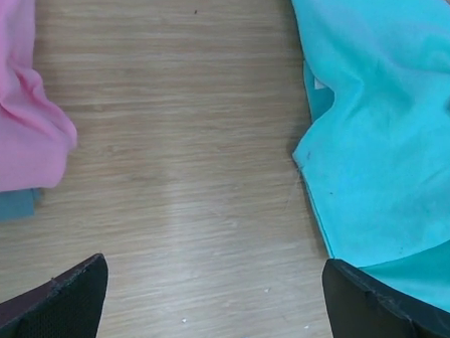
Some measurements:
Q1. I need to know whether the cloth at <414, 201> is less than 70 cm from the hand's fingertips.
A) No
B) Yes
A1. B

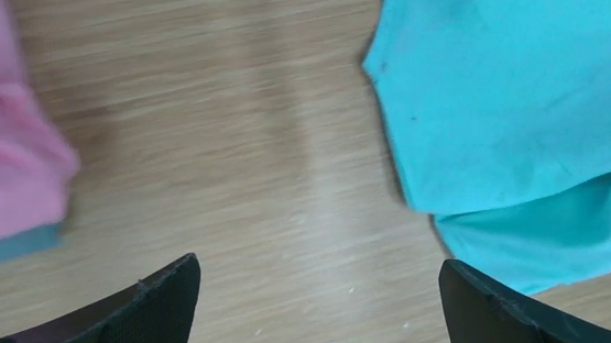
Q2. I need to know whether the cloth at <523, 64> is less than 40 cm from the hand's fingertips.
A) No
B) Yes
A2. B

